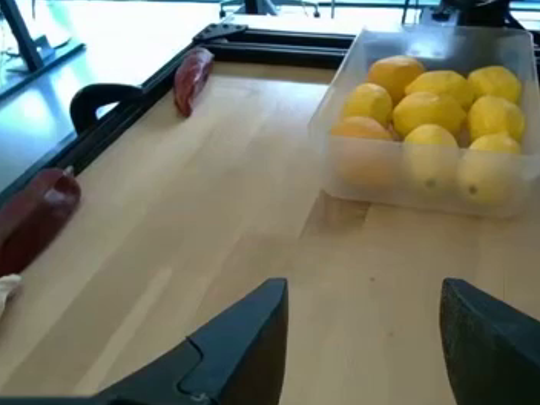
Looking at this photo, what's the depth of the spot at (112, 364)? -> Around 33.0 cm.
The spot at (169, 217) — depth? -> Looks like 44.3 cm.
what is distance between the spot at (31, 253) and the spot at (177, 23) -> Close to 326.7 cm.
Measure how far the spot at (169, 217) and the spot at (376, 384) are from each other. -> roughly 23.4 cm
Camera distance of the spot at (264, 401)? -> Somewhere near 8.2 cm.
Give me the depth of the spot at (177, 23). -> Around 341.2 cm.
